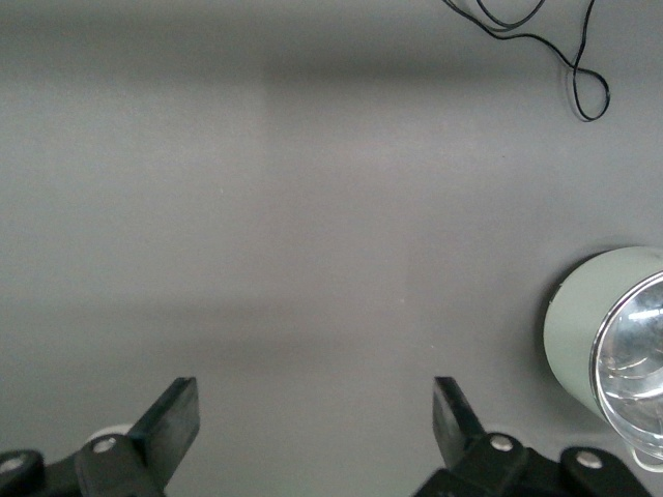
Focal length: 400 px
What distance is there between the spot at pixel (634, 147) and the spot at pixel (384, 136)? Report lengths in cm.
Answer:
35.7 centimeters
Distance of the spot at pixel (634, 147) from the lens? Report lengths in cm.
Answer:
56.6 centimeters
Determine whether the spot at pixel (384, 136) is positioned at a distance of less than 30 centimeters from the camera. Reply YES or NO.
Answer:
NO
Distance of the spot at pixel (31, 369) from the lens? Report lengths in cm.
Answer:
61.9 centimeters
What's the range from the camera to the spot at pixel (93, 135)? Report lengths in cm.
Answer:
56.8 centimeters
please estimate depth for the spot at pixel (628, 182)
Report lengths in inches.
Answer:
22.6 inches
